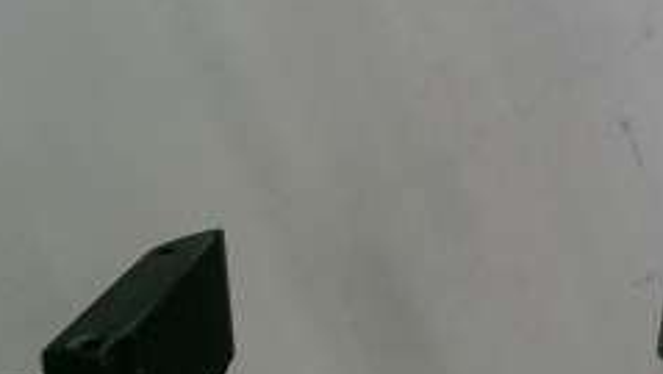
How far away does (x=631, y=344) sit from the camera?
0.17 metres

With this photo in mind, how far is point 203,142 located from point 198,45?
0.03 m

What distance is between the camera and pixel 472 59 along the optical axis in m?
0.17

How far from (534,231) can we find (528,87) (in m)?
0.04

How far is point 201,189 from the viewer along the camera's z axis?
174 mm

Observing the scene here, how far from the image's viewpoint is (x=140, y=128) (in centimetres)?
17.6

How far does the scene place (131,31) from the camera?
17.7 centimetres

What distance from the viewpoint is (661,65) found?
16.8 cm

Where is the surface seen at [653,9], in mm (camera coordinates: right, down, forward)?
(93, -51, 169)

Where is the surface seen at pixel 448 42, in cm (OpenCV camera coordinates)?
(3.3, -4.1, 17.2)

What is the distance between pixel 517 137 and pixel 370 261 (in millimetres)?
55

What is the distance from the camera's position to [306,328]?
0.17 metres

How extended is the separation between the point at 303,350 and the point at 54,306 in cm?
7.1

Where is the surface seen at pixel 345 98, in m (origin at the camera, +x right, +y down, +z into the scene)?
(0.004, -0.025, 0.173)

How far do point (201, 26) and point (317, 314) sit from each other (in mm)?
87

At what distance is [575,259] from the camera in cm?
16.8

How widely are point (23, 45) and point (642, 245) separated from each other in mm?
184

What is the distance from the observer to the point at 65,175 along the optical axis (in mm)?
177
